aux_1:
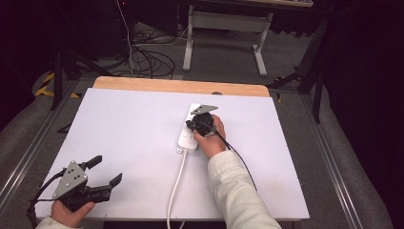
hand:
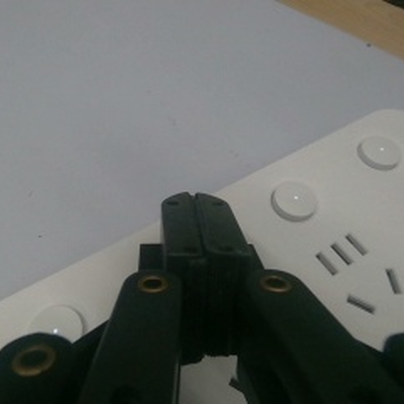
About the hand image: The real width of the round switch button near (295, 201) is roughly 1.5 centimetres.
